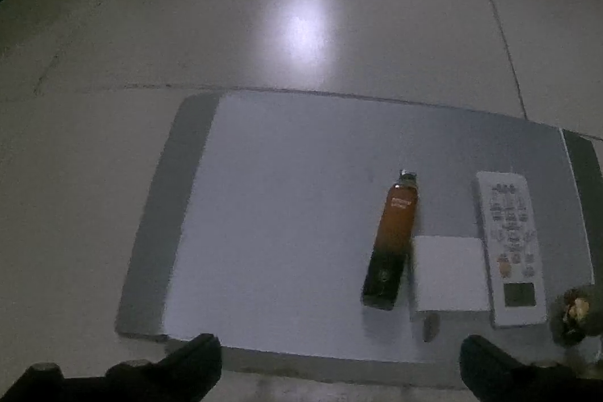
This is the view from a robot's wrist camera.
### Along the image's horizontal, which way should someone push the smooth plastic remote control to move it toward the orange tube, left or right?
Left

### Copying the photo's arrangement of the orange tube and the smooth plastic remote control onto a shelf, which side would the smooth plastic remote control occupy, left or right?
Right

